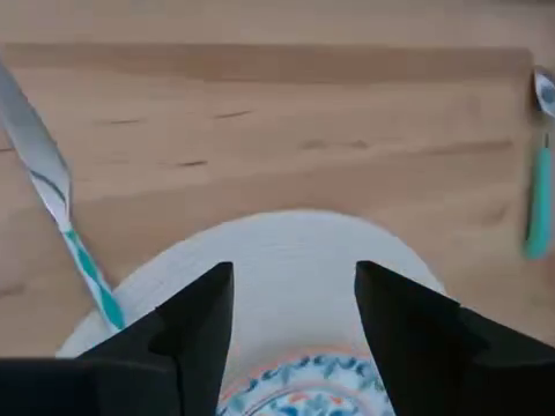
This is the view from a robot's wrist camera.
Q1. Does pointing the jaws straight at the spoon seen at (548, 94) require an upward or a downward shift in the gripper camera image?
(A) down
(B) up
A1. B

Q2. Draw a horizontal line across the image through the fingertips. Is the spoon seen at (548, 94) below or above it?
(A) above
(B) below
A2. A

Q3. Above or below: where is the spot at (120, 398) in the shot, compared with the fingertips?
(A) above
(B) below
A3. B

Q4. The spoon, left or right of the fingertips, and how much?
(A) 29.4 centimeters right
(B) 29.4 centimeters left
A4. A

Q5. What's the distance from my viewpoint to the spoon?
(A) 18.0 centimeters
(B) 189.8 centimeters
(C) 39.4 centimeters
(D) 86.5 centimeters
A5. C

